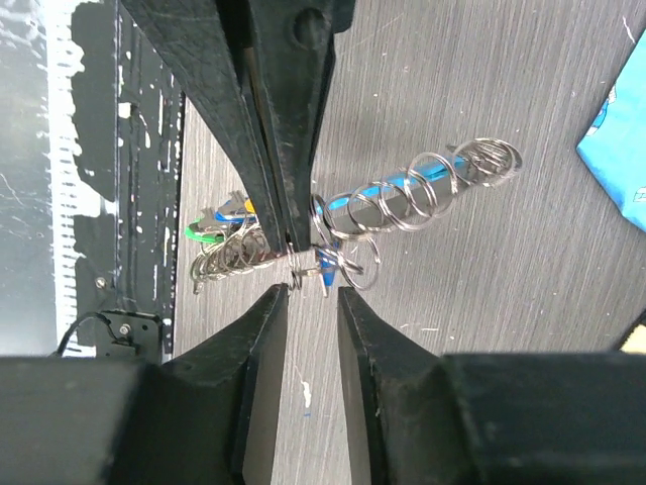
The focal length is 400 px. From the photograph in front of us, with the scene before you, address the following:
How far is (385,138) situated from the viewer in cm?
36.3

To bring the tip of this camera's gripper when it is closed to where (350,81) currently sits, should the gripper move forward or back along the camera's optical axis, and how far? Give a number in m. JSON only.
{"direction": "forward", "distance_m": 0.203}

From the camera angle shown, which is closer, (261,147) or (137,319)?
(261,147)

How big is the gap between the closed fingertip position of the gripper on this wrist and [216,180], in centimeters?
26.5

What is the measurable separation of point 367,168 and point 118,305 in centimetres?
29.7

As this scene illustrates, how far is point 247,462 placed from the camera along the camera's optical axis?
73 mm

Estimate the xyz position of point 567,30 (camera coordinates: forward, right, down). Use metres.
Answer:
(0.332, 0.212, -0.183)

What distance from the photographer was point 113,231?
40.0 cm

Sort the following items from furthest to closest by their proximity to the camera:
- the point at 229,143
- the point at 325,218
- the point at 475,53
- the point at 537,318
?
the point at 537,318 > the point at 475,53 > the point at 325,218 > the point at 229,143

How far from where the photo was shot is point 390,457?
2.54 inches

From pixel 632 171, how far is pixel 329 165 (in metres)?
0.262

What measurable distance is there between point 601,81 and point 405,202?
0.315 metres

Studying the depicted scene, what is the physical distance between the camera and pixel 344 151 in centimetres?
36.8

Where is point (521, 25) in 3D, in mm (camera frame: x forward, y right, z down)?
(333, 173, -188)

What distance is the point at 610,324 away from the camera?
0.392 meters

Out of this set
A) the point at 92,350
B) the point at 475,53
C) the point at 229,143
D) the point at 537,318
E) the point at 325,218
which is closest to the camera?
the point at 229,143

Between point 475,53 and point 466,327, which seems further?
point 466,327

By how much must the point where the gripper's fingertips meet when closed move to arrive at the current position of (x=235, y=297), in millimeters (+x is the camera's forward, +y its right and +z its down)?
(262, -83, 35)

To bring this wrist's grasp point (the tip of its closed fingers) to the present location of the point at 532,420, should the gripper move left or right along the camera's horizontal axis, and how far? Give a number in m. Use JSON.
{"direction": "right", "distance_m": 0.019}

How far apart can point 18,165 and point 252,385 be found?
435mm

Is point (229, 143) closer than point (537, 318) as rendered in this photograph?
Yes

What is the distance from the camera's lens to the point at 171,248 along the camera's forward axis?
402 millimetres

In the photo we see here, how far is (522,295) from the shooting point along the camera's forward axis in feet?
1.282

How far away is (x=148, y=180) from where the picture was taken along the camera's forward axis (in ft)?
1.266

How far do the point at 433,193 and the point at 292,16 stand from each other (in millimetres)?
81

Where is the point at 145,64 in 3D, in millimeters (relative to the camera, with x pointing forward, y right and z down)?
(359, -157, -167)

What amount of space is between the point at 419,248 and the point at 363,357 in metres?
0.318
